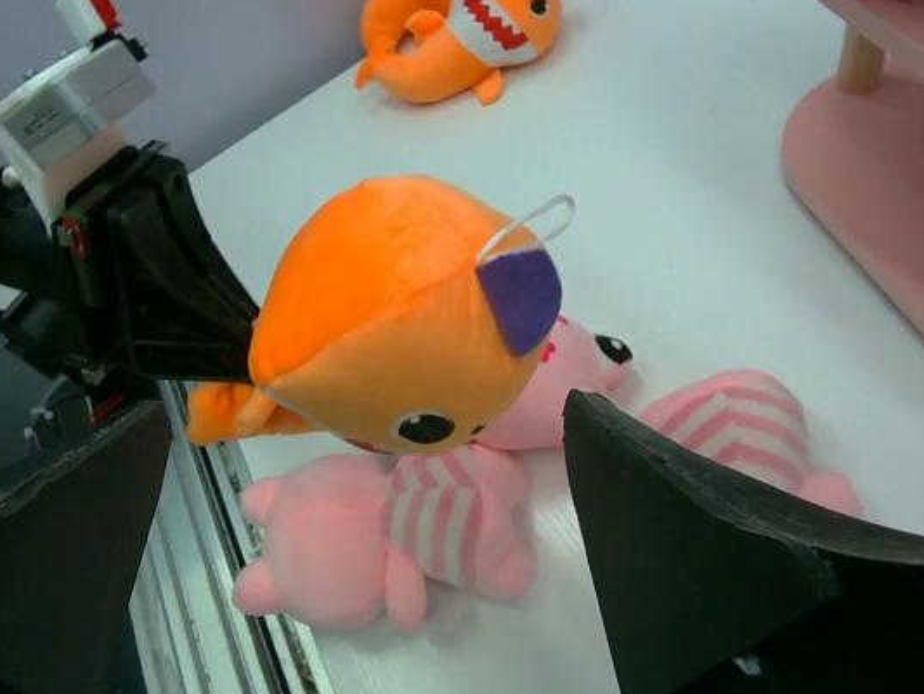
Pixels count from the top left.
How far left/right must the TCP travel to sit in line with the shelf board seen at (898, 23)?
Right by 0.265 m.
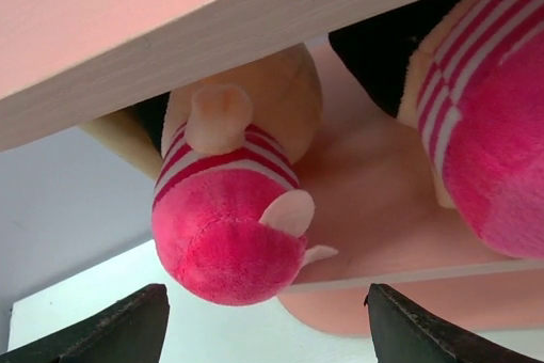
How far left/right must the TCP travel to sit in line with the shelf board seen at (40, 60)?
Left by 0.051 m.
